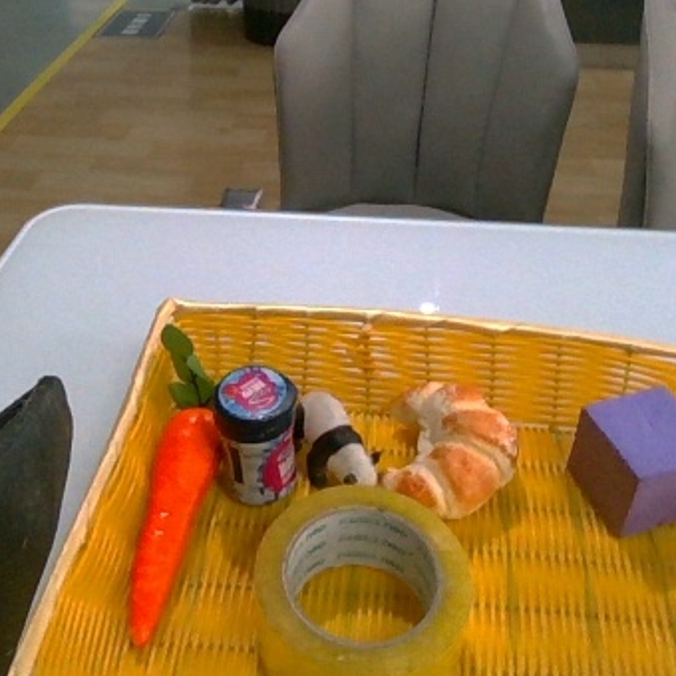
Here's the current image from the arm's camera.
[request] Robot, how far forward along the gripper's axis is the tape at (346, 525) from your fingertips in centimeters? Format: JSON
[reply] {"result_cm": 22.4}
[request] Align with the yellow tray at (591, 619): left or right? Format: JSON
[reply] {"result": "right"}
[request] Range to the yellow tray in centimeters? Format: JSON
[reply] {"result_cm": 43.6}
